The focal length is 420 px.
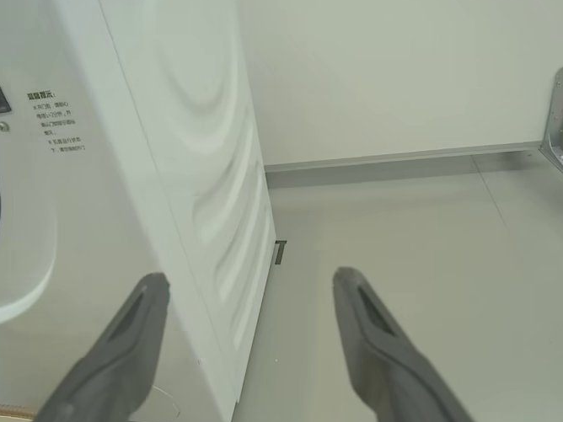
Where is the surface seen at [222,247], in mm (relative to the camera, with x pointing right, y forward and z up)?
(-78, 539, -48)

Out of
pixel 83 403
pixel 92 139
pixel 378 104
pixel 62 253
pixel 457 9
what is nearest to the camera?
pixel 83 403

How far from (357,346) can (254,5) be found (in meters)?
0.878

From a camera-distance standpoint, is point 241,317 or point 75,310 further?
point 241,317

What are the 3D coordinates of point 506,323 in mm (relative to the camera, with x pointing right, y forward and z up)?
(351, 656, -176)

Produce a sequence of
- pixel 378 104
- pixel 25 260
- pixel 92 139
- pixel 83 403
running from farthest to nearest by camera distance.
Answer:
pixel 378 104 > pixel 25 260 > pixel 92 139 > pixel 83 403

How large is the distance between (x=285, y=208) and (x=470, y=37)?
1.740 ft

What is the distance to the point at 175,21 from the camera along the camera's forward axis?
41.8 centimetres

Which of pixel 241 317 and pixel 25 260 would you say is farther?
pixel 241 317

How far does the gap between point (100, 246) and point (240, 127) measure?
1.092ft

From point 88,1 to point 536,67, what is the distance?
35.44 inches

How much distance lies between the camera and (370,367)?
8.4 centimetres

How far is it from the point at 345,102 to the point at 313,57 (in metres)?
0.122

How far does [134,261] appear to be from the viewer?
37.1 centimetres

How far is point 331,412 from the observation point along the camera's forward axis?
0.566 metres

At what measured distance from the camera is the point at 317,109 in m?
0.950

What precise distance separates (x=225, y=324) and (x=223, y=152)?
9.05 inches

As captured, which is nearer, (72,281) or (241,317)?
(72,281)

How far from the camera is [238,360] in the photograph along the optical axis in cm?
58.1

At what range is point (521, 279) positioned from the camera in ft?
2.384

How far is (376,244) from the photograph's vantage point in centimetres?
86.1

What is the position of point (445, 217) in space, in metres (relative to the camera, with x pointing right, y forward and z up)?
(0.348, 0.903, -0.015)

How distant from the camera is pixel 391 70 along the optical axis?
2.944 ft
